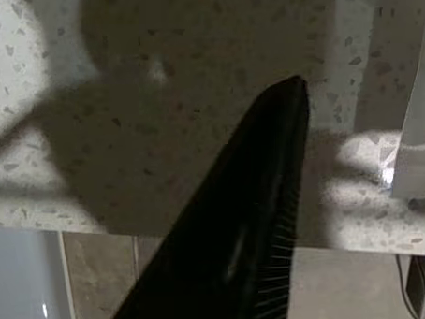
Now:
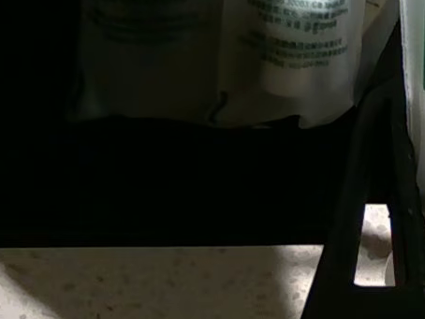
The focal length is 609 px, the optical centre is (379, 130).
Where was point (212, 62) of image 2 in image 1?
out of view
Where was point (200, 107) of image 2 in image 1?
out of view
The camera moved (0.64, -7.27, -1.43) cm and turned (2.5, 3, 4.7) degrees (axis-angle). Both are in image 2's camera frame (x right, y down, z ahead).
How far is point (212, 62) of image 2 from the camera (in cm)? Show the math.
In image 1: out of view, so can't triangulate
Estimated depth ≈ 13.5 cm
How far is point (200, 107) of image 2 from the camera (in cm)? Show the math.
In image 1: out of view, so can't triangulate
Estimated depth ≈ 13.9 cm
